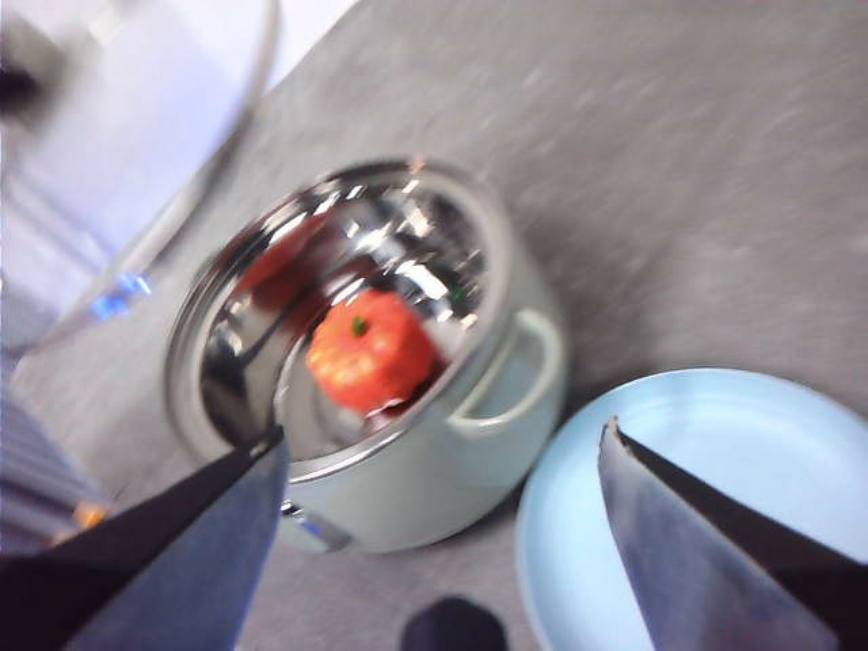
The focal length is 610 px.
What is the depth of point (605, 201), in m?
0.498
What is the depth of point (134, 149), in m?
0.876
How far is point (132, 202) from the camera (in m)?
0.892
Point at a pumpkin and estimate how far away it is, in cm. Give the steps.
Position in the image: (369, 350)
Endpoints: (325, 395), (417, 315)
Span in pixels = √((417 - 325)² + (395 - 315)²) = 122 px
True span ≈ 7.7 cm
Distance = focal length · true span / span in pixels = 610 · 7.7 / 122 = 38.5 cm
